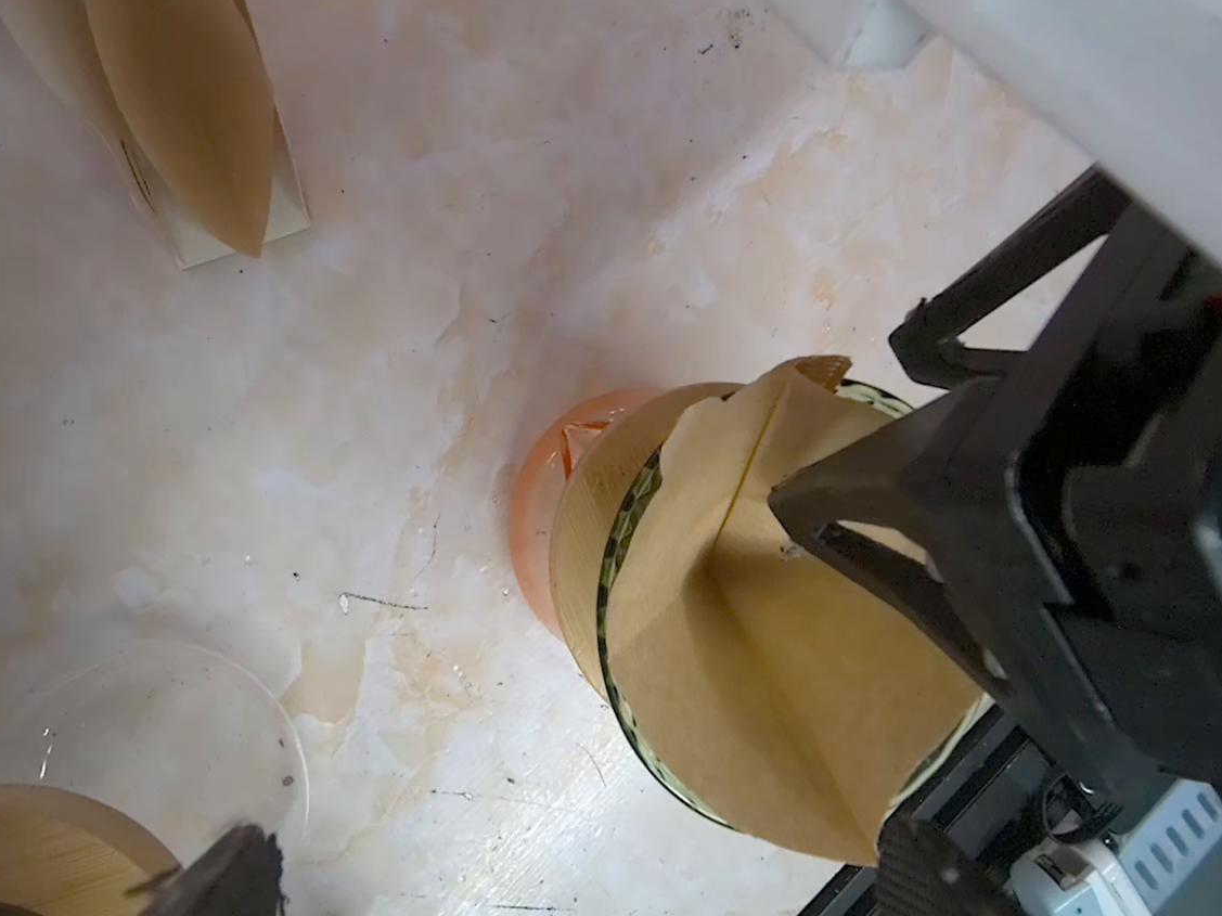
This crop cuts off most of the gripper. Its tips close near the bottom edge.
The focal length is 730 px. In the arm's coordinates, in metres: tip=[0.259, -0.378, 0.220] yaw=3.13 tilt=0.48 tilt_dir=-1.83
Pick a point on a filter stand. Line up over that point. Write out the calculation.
Filter stand: pixel (244, 211)
Where the gripper would land: (499, 589)
Offset right in the image ≈ -0.091 m
Offset up in the image ≈ 0.132 m
Image right, in the arm's axes = (cos(yaw), sin(yaw)) = (cos(3.13), sin(3.13)) = (-1.000, 0.012)
Image up, in the arm's axes = (-sin(yaw), cos(yaw)) = (-0.012, -1.000)
Move = offset right · image right + offset up · image up = -0.091 · (-1.000, 0.012) + 0.132 · (-0.012, -1.000) = (0.089, -0.133) m
Target = tip + move = (0.259, -0.378) + (0.089, -0.133) = (0.348, -0.511) m
Length of the move = √(0.089² + (-0.133)²) = 0.160 m
Already lined up (within 0.02 m)? 0.160 ≥ 0.02, so no
